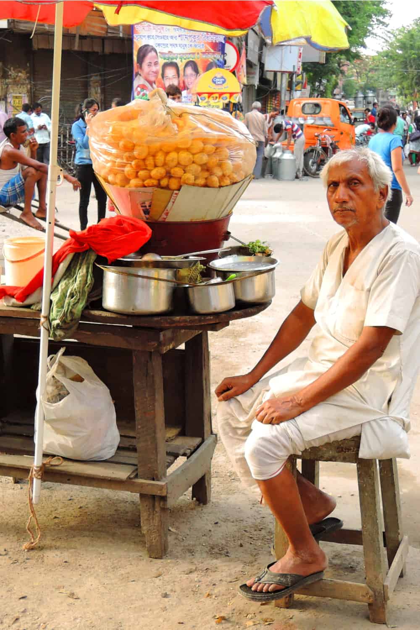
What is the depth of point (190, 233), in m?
3.012
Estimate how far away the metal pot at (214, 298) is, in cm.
259.4
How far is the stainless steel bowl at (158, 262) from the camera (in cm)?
265.8
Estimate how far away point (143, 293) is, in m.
2.566
